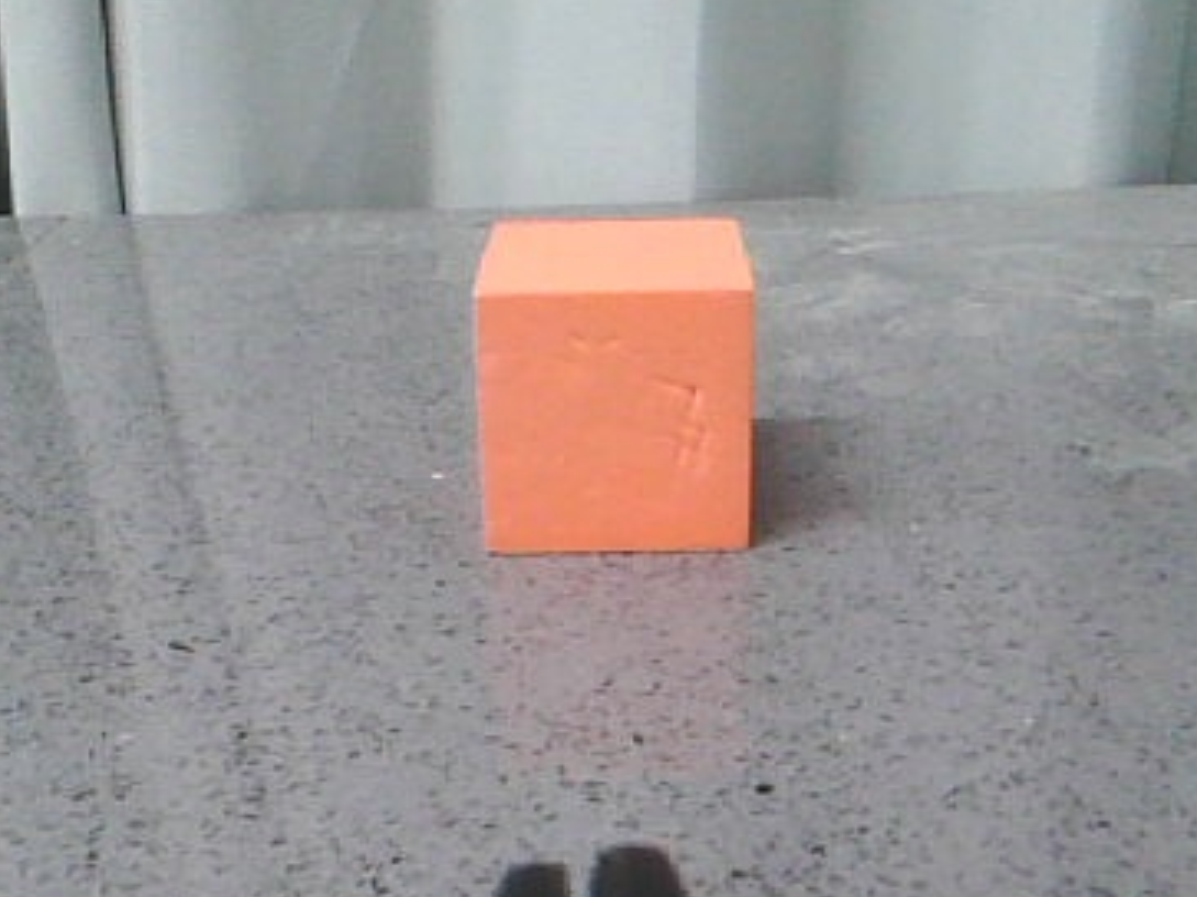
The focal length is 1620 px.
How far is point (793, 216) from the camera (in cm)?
63.0
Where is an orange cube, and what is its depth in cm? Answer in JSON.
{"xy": [614, 324], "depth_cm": 34.3}
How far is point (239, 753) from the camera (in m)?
0.30
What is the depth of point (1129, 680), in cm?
31.2
